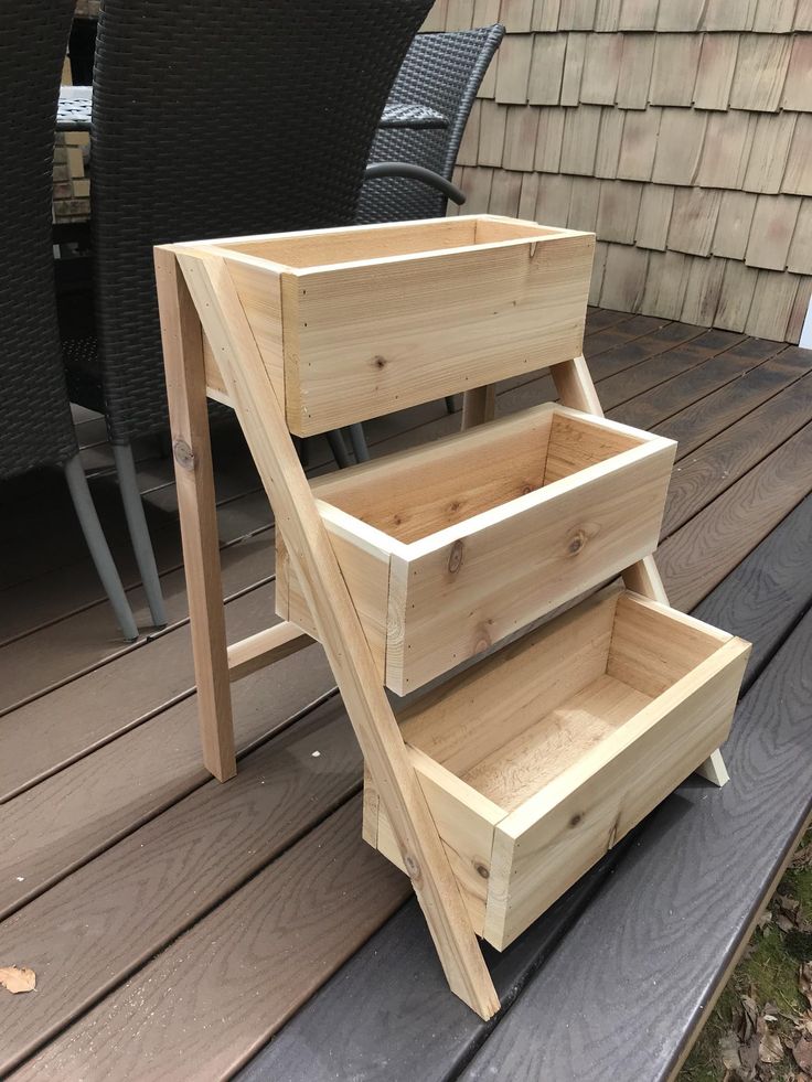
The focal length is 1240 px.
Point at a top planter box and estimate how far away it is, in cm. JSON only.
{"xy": [407, 311], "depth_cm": 117.5}
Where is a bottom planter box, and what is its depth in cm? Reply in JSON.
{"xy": [563, 749], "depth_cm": 141.0}
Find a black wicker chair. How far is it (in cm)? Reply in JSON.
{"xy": [435, 149], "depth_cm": 238.7}
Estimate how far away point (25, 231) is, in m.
1.386
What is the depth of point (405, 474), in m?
1.314
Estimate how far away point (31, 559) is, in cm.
185.9
